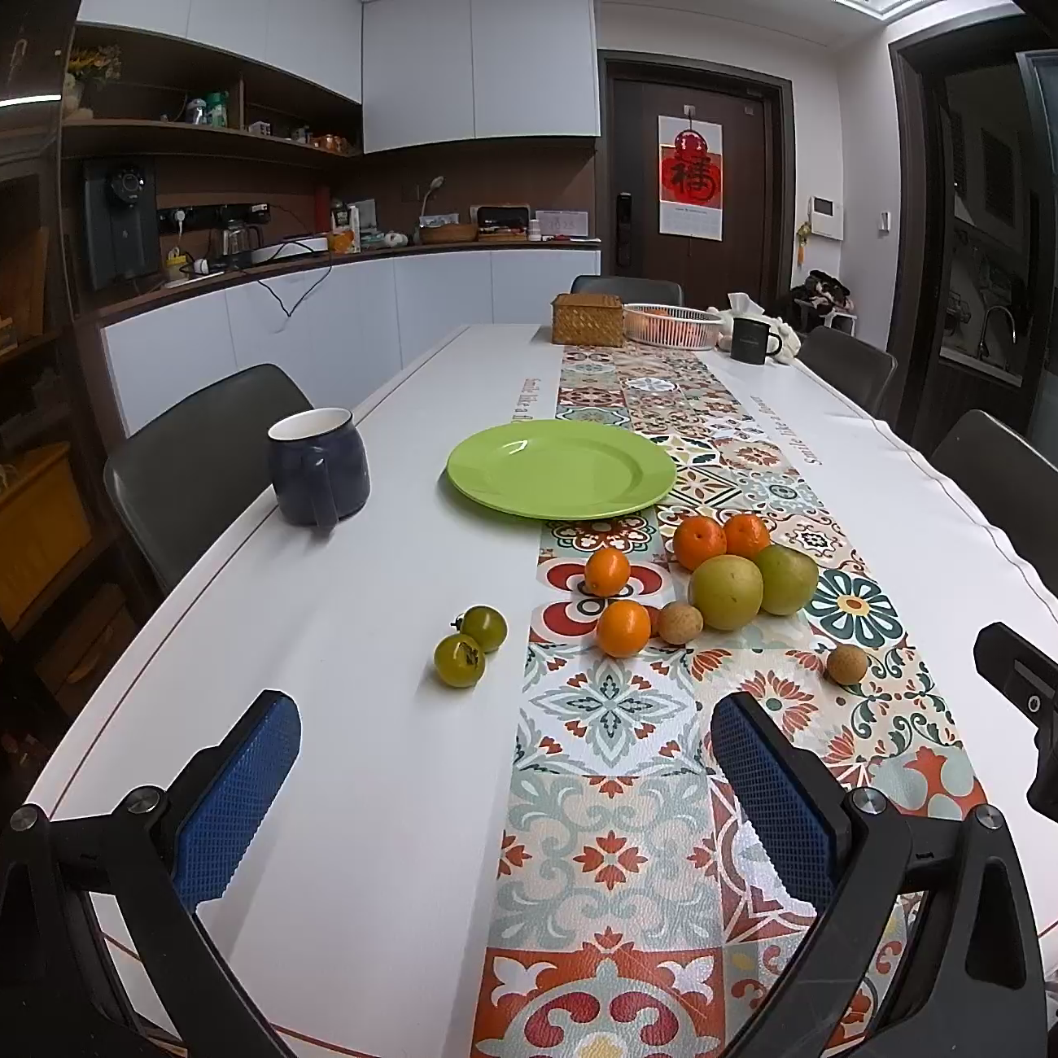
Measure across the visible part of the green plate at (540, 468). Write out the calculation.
Actual span ≈ 21.9 cm
Edge pixels: (447, 469), (675, 469)
Apparent span = 675 − 447 = 228 px
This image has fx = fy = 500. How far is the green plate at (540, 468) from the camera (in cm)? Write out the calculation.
Depth = focal length × actual span / apparent span = 500 × 21.9 / 228 = 48.0 cm
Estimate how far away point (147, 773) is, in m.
0.22
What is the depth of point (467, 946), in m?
0.16
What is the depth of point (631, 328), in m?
1.09
